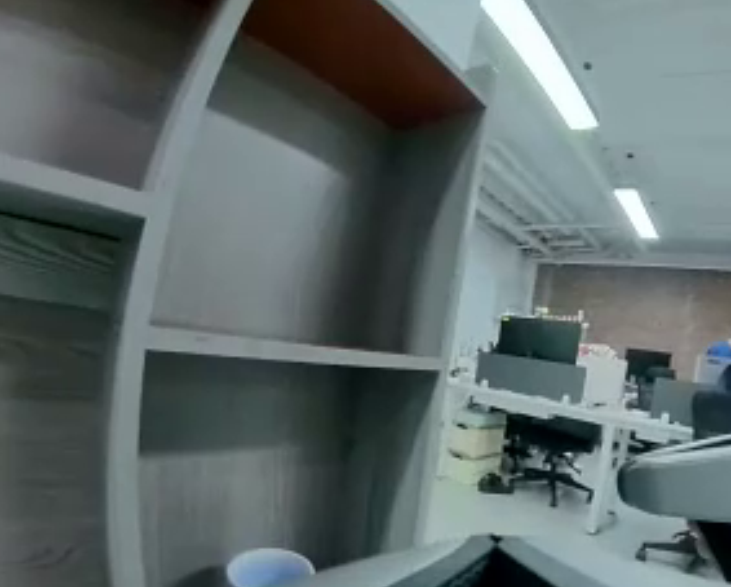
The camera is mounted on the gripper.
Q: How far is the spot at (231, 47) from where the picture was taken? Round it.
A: ~35 centimeters
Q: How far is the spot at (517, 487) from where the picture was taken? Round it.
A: ~255 centimeters
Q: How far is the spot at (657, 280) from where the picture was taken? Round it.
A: ~373 centimeters
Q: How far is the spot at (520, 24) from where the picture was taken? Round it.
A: ~151 centimeters
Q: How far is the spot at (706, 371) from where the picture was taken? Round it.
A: ~152 centimeters
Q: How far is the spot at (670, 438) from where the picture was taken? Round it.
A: ~150 centimeters
